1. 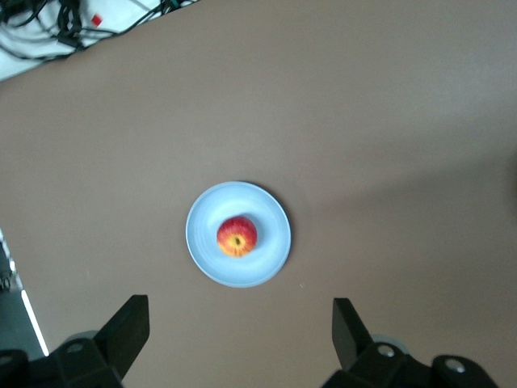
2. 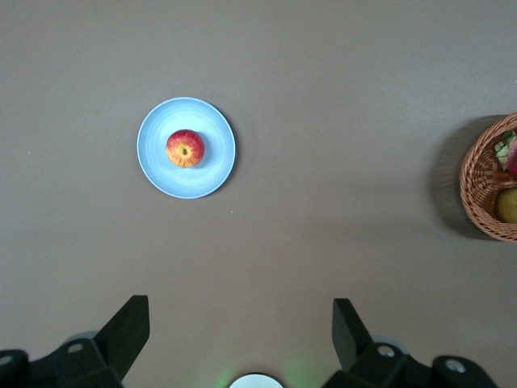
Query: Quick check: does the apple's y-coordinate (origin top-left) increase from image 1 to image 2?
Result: No
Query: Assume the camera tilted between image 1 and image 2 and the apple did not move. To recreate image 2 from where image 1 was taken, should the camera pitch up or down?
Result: Down
